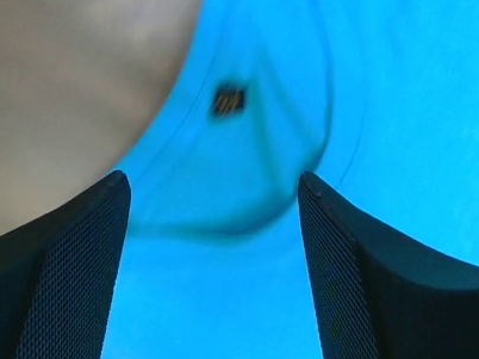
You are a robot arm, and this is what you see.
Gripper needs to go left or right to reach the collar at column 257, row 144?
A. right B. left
A.
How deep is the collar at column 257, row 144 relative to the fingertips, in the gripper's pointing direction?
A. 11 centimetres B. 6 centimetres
B.
